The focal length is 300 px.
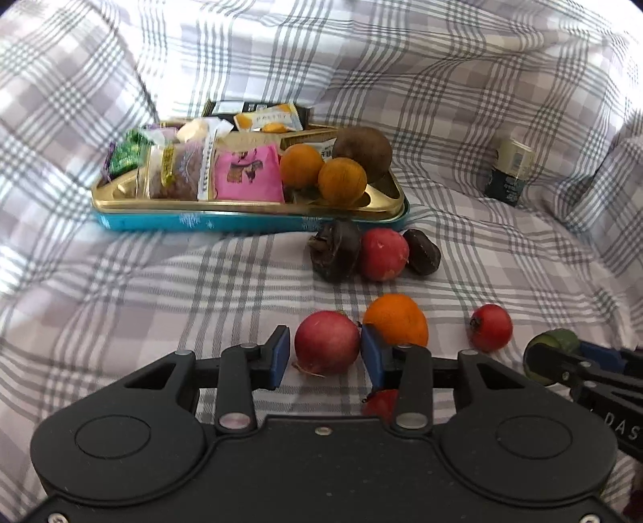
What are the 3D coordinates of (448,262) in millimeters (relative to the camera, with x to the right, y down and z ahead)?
(113, 0, 255)

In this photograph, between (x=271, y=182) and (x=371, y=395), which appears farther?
(x=271, y=182)

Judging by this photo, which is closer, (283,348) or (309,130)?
(283,348)

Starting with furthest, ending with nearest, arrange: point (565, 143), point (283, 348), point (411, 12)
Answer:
point (565, 143), point (411, 12), point (283, 348)

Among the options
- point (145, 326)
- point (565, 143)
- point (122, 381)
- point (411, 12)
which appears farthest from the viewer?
point (565, 143)

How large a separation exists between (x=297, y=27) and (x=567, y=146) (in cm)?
41.6

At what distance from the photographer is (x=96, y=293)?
0.17m

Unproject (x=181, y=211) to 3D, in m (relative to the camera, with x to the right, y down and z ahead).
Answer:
(-0.115, -0.042, 0.219)

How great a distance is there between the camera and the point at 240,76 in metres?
0.33

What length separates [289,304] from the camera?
0.20m

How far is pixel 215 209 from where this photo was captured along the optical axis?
223 mm

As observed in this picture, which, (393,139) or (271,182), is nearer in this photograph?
(271,182)

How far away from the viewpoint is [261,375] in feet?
0.32

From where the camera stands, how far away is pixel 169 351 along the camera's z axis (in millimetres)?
158

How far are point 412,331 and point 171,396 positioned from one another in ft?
0.44

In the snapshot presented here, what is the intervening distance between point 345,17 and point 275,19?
0.286 feet

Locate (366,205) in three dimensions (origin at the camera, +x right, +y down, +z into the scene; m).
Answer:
(0.035, -0.047, 0.242)

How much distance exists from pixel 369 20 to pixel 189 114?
271mm

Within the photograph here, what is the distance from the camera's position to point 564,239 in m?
0.31

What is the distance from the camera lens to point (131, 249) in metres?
0.21

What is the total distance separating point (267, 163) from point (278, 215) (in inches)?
2.26

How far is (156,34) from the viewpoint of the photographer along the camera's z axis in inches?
10.17

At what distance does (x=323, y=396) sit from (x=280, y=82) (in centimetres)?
36.5
